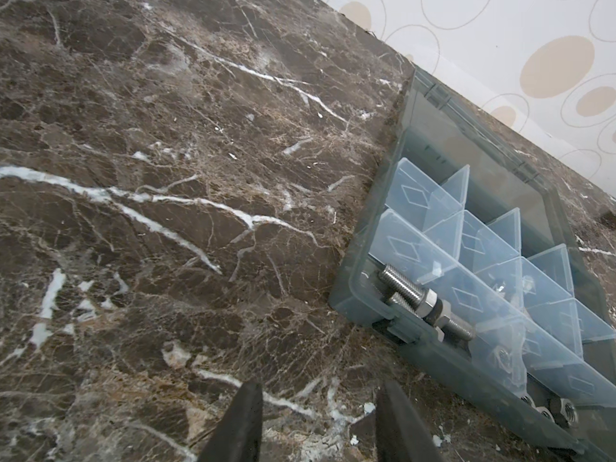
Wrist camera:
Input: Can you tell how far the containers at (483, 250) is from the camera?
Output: That's 12.4 inches.
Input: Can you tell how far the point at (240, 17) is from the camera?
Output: That's 14.0 inches.
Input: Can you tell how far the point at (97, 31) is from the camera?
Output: That's 10.5 inches.
